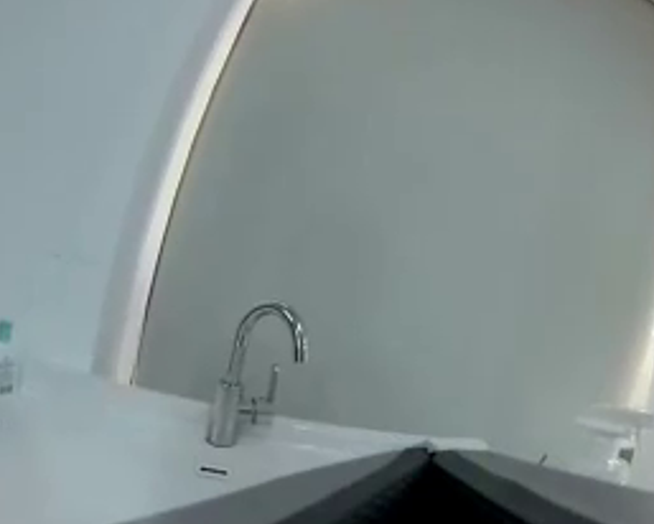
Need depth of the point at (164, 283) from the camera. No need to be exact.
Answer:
0.88 m.
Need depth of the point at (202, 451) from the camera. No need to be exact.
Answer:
0.61 m.
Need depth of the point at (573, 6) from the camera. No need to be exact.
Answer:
1.05 m.
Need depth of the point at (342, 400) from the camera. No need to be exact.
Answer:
0.90 m.
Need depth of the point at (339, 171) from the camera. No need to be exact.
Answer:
0.93 m.
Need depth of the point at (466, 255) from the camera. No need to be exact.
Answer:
0.96 m.
